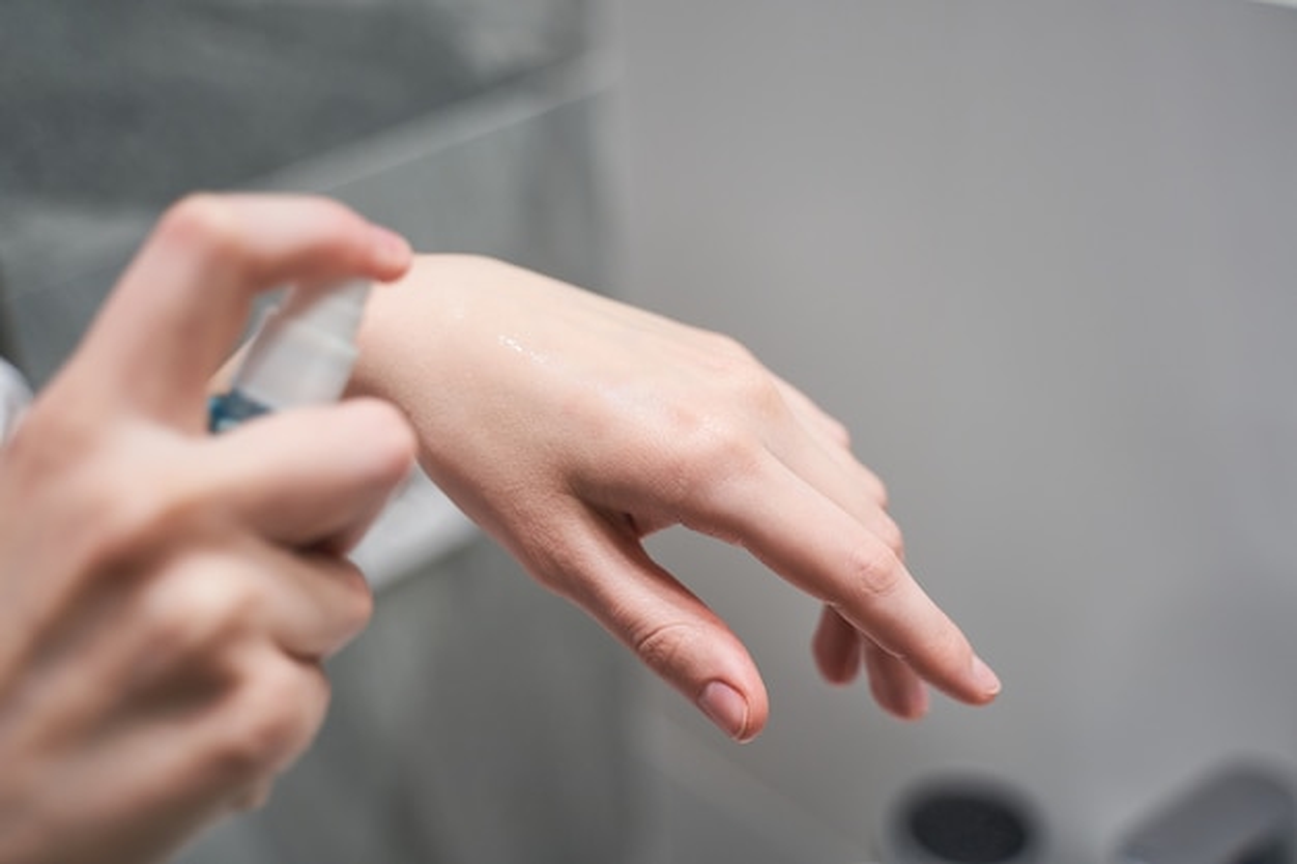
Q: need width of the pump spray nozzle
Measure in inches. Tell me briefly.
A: 0.8 inches, roughly.
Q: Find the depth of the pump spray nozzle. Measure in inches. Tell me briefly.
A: That's 15.6 inches.
